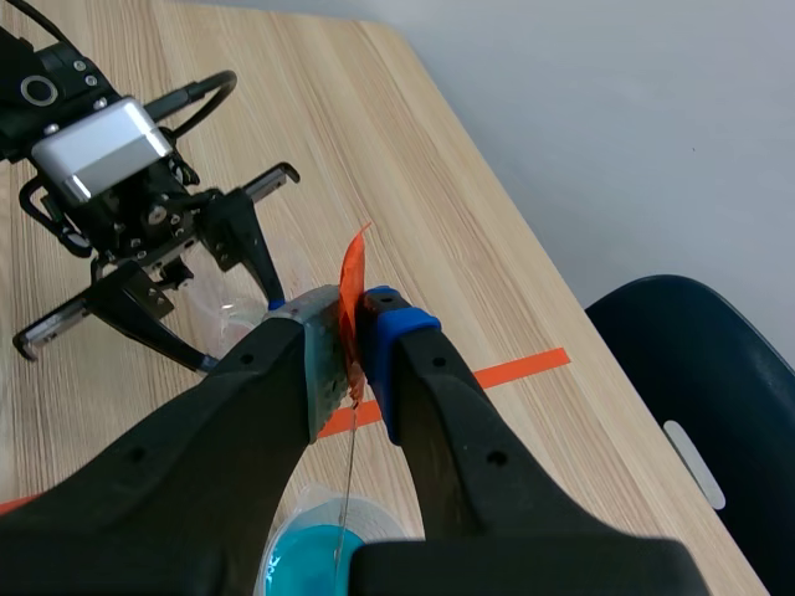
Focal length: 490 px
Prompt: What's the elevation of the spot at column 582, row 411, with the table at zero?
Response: 0 centimetres

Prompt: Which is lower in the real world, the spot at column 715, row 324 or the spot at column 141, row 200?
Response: The spot at column 715, row 324

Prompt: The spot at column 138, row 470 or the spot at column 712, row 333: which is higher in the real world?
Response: The spot at column 138, row 470

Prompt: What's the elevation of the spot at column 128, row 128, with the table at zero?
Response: 23 centimetres

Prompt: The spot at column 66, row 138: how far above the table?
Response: 23 centimetres

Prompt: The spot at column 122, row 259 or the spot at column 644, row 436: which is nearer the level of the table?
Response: The spot at column 644, row 436

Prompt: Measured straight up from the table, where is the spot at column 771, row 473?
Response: 2 centimetres

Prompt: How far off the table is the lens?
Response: 41 centimetres

